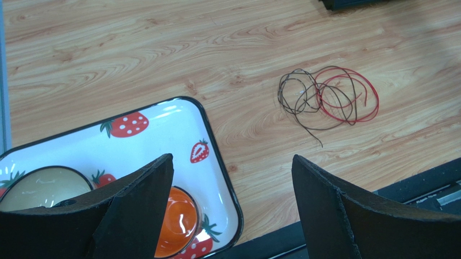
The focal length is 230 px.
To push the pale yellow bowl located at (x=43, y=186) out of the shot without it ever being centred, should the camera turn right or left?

right

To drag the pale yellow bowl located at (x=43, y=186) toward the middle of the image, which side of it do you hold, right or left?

right

